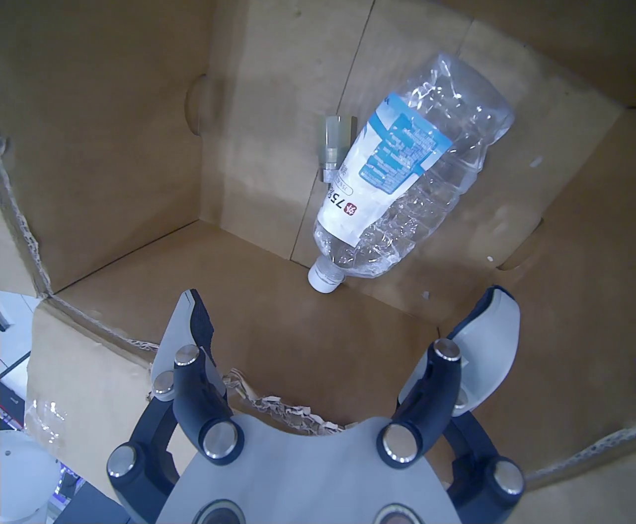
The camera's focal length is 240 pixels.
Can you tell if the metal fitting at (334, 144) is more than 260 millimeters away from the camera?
No
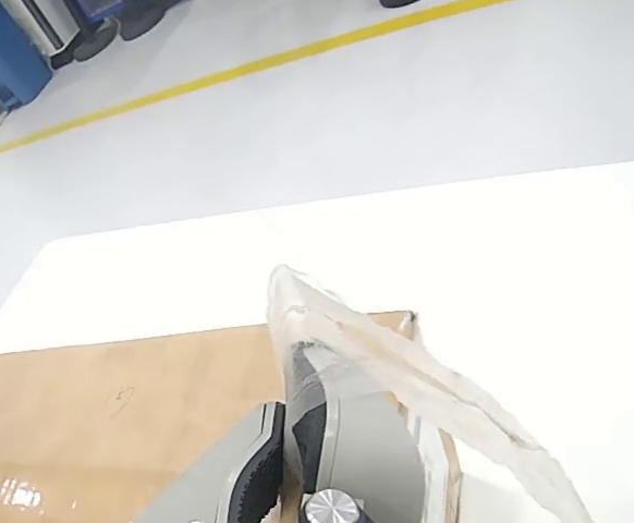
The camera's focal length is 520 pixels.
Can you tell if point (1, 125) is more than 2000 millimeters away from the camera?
Yes
